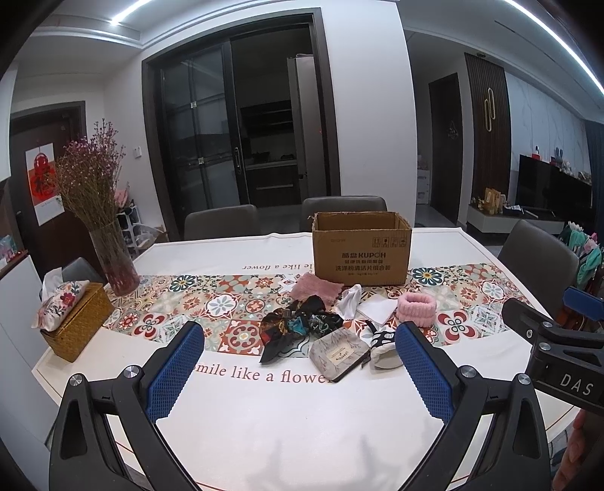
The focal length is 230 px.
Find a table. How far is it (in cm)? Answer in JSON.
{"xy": [287, 427], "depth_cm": 27.9}
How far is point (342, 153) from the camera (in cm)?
149.7
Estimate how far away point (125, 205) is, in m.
1.664
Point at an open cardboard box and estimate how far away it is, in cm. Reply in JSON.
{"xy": [361, 247], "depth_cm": 51.5}
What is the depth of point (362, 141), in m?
1.439
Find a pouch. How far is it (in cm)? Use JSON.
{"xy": [339, 358], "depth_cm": 37.7}
